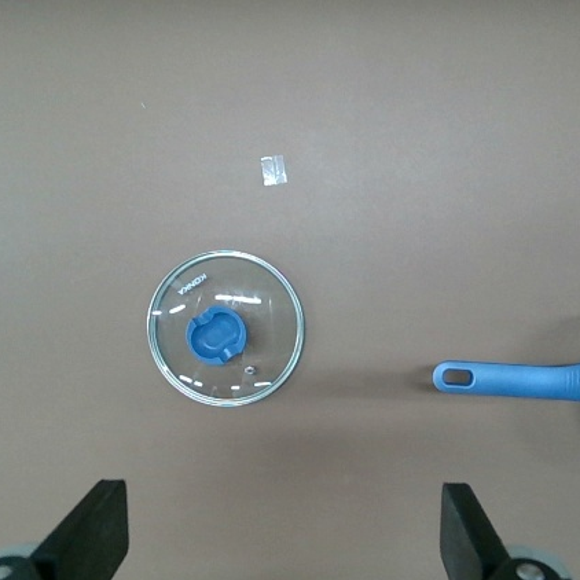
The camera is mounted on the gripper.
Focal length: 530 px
Report the depth value at the small pale scrap at x=271, y=165.
(a) 114.2 cm (b) 57.7 cm
b
need width of the blue knob at x=216, y=333
(a) 10.4 cm (b) 6.1 cm
b
how far is it the small pale scrap at x=271, y=165 to the blue knob at x=216, y=333
(a) 2.5 cm (b) 9.7 cm (c) 18.9 cm (d) 5.0 cm
c
